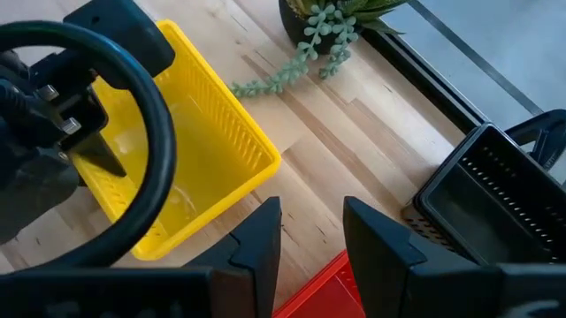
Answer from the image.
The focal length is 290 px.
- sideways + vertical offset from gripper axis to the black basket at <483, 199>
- Right 0.194 m, down 0.088 m
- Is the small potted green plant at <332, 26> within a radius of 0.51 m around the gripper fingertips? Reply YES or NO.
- YES
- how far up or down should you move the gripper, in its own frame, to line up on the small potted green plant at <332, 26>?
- Up 0.080 m
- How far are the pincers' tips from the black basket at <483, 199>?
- About 0.273 m
